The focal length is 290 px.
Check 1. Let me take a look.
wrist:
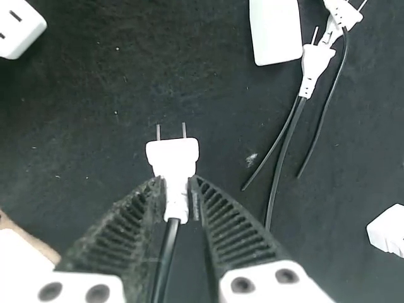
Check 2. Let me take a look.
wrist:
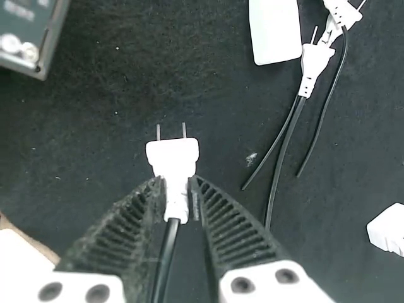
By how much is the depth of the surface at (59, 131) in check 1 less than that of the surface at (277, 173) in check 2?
66 mm
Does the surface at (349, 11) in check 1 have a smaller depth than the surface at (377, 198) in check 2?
yes
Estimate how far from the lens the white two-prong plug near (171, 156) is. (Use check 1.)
140 mm
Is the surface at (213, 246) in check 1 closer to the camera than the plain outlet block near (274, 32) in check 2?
yes
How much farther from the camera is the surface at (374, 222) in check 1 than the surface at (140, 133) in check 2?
106 mm
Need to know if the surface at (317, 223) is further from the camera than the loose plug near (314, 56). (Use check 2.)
yes
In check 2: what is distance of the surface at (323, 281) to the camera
298 mm
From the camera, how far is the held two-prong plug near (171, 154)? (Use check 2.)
140 mm
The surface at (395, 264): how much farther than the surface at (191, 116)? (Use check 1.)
131 mm
